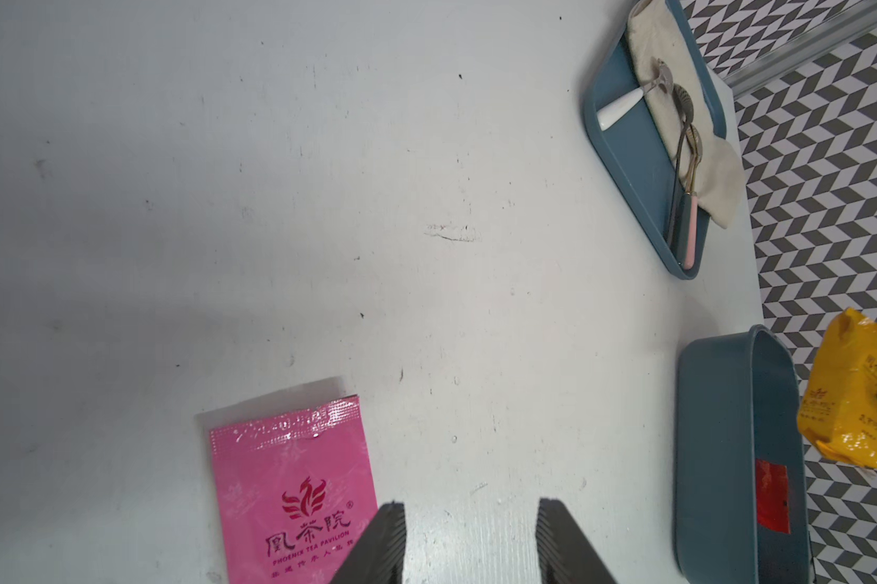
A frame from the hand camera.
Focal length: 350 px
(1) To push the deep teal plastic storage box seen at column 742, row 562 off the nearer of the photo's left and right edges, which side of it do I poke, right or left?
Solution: left
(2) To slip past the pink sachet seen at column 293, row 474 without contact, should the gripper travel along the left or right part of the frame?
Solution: right
